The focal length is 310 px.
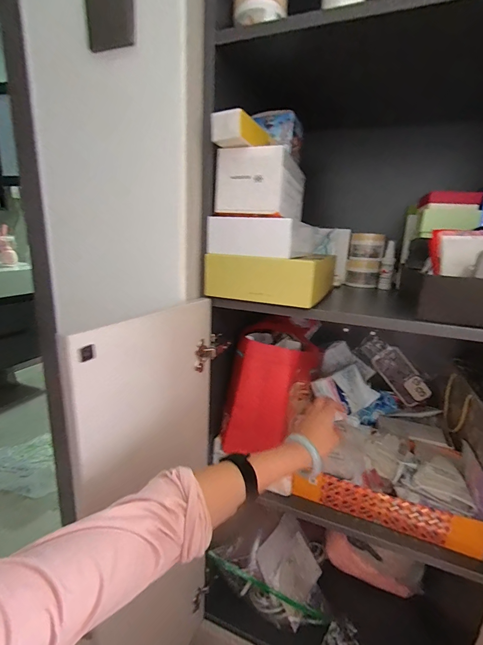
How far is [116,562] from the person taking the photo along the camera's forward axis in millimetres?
258

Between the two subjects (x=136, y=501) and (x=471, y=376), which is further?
(x=471, y=376)

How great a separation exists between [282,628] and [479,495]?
0.607 m

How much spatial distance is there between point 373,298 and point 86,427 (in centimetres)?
71.7

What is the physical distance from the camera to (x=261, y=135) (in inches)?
21.51

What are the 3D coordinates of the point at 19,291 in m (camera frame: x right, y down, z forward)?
(-1.269, -0.177, 1.762)

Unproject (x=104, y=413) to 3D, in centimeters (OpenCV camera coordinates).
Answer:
(-17.9, 11.8, 40.3)

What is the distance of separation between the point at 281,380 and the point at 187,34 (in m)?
0.595

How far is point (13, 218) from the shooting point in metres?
2.310

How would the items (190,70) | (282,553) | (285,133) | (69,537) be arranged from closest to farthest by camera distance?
1. (69,537)
2. (190,70)
3. (285,133)
4. (282,553)

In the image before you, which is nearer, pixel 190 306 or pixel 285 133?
pixel 190 306

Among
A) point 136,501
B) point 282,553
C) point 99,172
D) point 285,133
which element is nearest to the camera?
point 136,501

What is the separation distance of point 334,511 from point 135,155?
2.847 feet

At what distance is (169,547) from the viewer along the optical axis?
30.5 centimetres

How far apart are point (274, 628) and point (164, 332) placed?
2.816ft

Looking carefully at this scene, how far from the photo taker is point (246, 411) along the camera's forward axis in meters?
0.648

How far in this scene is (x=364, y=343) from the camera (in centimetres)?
89.5

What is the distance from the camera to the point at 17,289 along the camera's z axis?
1756mm

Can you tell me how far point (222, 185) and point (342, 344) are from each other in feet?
1.687

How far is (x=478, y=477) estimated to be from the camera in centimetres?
58.4

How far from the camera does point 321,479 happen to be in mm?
622

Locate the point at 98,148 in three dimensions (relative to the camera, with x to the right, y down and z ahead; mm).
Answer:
(-299, -362, 643)

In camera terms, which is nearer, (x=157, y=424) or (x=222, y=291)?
(x=157, y=424)
